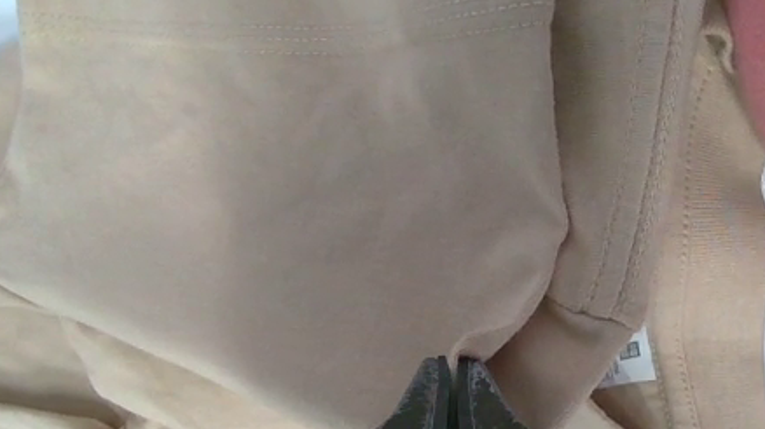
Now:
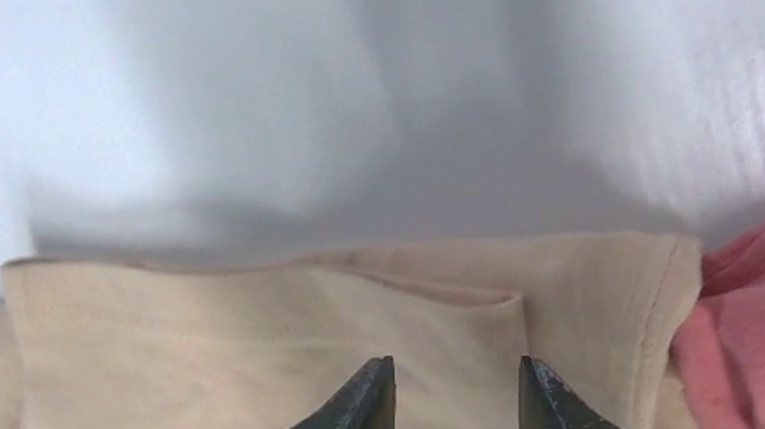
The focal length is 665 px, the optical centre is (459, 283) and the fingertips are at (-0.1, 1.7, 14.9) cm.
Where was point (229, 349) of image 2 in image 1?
[227, 56]
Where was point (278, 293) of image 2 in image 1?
out of view
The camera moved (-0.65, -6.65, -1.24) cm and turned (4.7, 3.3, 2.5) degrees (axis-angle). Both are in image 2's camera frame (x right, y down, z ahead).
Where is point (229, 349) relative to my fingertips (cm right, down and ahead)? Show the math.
Same point in image 1: (227, 56)
Lens distortion: small
Without the rotation = (227, 56) rotated by (-4.7, -3.3, -2.5) degrees = (181, 122)
Parallax in y = 122 - 349 = -227 px
Pixels from centre = 122 - 283 = -161 px
Depth = (focal length * move down - pixels from centre * move ahead) / parallax = (665 * (-6.65) - (-161) * (-1.24)) / (-227) = (-4422.25 - 199.64) / (-227) = -4621.89 / (-227) = 20.4 cm
Right of the camera = (x - centre x) * depth / focal length = (229 - 459) * 20.4 / 665 = -7.1 cm
Down from the camera = (y - centre y) * depth / focal length = (349 - 283) * 20.4 / 665 = 2.0 cm
From the fingertips = (right, down, depth) - fingertips = (-7.1, 2.0, 20.4) - (-0.1, 1.7, 14.9) = (-7.0, 0.3, 5.5) cm
Between the fingers? no
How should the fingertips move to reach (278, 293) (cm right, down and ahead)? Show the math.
Same point in image 1: out of view, so can't triangulate
Depth: about 19.9 cm
Right of the camera = (x - centre x) * depth / focal length = (278 - 459) * 19.9 / 665 = -5.4 cm
Down from the camera = (y - centre y) * depth / focal length = (293 - 283) * 19.9 / 665 = 0.3 cm
From the fingertips = (right, down, depth) - fingertips = (-5.4, 0.3, 19.9) - (-0.1, 1.7, 14.9) = (-5.3, -1.4, 5.0) cm
Between the fingers? no
